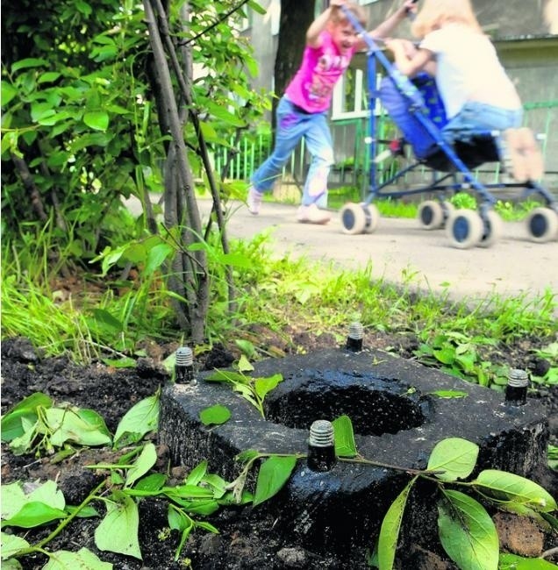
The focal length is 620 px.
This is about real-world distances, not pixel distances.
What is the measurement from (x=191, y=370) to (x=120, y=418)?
28cm

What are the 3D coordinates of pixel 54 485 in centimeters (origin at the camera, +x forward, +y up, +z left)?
(111, -36, 40)

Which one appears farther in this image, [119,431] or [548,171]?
[548,171]

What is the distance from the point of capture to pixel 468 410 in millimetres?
1182

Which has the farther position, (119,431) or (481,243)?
(481,243)

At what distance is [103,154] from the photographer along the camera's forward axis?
7.38ft

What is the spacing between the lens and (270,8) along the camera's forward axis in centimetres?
227

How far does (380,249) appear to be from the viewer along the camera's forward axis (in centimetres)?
236

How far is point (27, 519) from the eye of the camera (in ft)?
3.27

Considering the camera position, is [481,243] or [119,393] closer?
[119,393]

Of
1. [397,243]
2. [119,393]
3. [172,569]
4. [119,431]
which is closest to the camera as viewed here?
[172,569]

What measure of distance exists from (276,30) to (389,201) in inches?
30.6

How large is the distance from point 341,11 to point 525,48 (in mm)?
649

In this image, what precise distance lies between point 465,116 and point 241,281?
3.19ft

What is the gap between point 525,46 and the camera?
6.26 ft

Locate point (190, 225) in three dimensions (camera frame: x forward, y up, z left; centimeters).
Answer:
(179, 17, 25)

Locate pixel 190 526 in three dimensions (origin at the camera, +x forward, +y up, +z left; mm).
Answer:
(995, -386, 141)

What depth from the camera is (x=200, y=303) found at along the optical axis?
1801 millimetres

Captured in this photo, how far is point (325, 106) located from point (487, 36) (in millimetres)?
623

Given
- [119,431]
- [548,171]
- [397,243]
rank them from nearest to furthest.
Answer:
[119,431]
[548,171]
[397,243]

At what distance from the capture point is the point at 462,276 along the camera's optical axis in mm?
2193

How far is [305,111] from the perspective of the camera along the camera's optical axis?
95.3 inches

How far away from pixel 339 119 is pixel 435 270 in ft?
2.15
